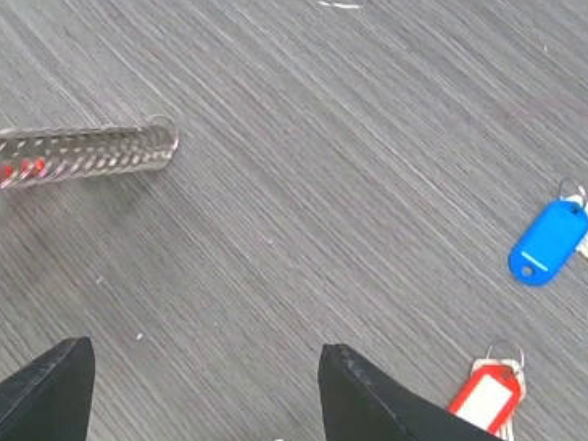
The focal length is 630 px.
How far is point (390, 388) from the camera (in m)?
0.109
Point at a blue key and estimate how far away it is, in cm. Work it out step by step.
Location: (546, 245)
Edges: (530, 227), (568, 257)
Span in the image = √((568 - 530)² + (257 - 227)²) = 48 px
Actual span ≈ 2.2 cm
Distance = focal length × actual span / span in the image = 630 × 2.2 / 48 = 28.9 cm
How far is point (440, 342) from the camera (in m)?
0.290
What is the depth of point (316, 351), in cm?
29.1
